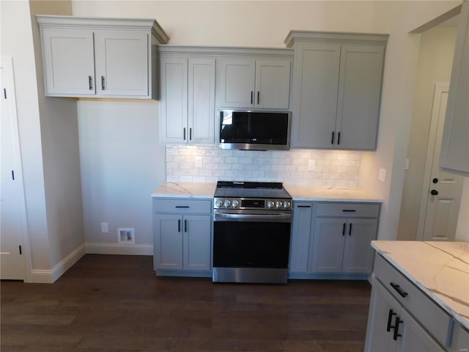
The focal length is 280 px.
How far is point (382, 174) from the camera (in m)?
2.922
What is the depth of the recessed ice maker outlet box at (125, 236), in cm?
359.2
